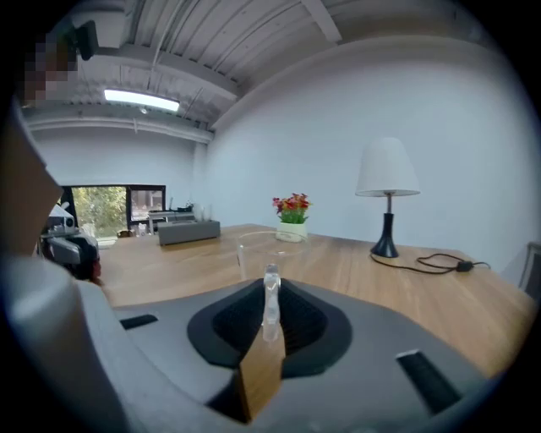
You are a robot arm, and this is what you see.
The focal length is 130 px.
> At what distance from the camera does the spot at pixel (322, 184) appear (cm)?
107.8 centimeters
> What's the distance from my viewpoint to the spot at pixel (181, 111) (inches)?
83.7 inches
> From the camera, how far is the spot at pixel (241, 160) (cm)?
187.2 centimeters
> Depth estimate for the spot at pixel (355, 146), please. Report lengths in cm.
84.6 centimeters
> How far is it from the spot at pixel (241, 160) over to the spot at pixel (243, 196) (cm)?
58.1 centimeters
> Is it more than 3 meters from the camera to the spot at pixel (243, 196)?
No
